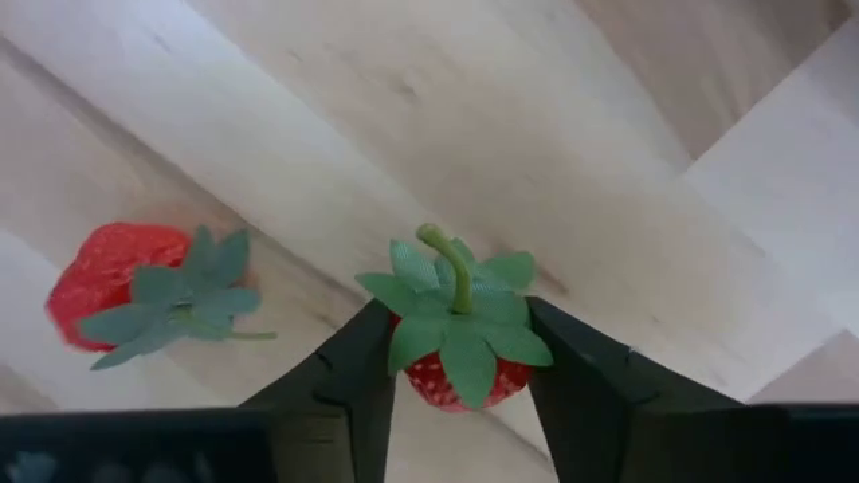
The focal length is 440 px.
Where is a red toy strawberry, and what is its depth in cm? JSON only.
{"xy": [144, 293], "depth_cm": 10.0}
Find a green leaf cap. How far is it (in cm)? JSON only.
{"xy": [189, 301], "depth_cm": 10.7}
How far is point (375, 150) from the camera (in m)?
0.108
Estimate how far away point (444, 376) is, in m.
0.091
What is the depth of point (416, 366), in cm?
9.4
